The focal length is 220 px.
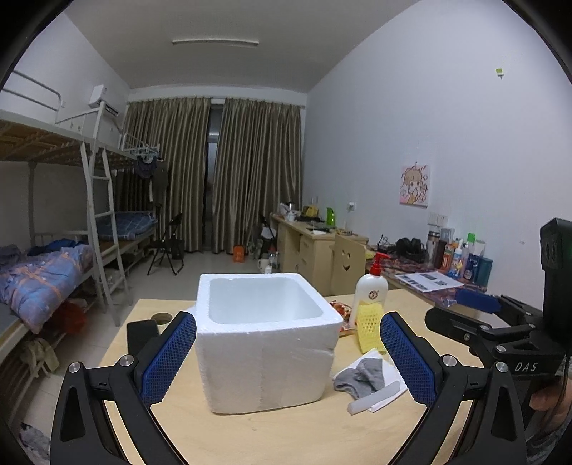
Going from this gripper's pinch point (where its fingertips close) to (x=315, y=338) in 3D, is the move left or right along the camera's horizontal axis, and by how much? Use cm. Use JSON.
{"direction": "right", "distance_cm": 3.4}

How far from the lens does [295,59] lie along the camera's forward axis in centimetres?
230.7

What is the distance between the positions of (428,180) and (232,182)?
9.585 feet

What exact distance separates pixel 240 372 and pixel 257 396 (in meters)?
0.057

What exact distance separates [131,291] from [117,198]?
210.4cm

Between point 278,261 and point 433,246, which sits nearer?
point 433,246

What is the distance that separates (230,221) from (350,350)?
11.082ft

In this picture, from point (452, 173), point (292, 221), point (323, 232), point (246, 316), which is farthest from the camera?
point (292, 221)

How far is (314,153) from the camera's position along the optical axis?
320.4 centimetres

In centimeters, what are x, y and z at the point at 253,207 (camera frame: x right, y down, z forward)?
(-56.1, -69.5, 361.1)

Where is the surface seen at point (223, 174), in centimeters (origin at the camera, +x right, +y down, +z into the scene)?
(-105.0, -122.4, 336.9)

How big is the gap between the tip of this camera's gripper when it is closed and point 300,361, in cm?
15.7

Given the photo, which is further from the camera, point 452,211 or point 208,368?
point 452,211

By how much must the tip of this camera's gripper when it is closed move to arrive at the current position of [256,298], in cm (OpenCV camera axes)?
(-5.4, 5.2, 24.6)

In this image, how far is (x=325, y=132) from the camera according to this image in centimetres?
281.8

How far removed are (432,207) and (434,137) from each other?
1.652ft

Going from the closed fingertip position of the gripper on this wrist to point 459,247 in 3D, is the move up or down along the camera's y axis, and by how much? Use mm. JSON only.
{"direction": "up", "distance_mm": 42}

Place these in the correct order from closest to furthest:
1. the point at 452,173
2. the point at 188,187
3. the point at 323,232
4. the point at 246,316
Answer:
1. the point at 246,316
2. the point at 452,173
3. the point at 323,232
4. the point at 188,187

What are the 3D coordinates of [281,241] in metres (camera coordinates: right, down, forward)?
(-0.069, -0.099, 2.851)

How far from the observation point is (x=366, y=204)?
6.576 feet

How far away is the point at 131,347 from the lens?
1.049 feet

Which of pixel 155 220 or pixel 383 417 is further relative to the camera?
pixel 155 220

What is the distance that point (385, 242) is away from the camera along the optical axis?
61.32 inches

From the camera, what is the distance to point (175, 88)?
2748mm

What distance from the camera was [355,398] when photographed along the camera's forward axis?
289 mm

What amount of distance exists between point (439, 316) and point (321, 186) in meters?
3.058

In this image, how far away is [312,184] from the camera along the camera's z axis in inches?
129.55
